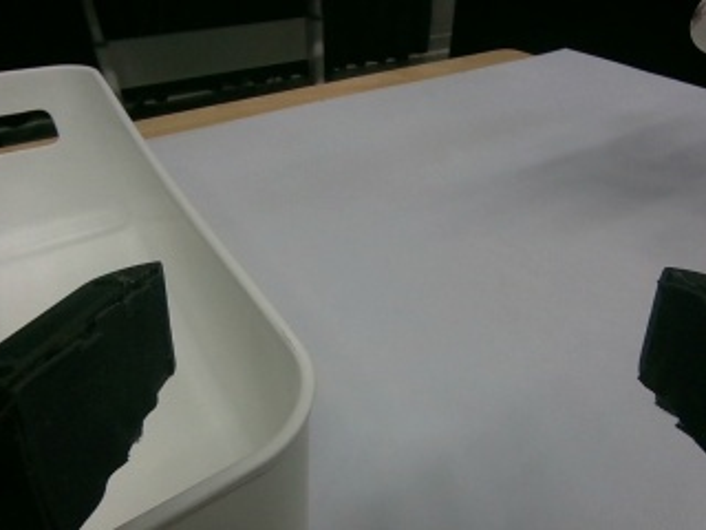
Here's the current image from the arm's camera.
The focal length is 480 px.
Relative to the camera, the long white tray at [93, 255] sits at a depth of 28.9 cm.
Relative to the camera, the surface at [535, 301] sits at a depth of 26.5 cm.
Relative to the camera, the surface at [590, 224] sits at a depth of 32.5 cm.
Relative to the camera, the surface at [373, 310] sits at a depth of 25.9 cm.
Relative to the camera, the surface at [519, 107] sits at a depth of 49.0 cm.
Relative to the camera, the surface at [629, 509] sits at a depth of 17.8 cm.
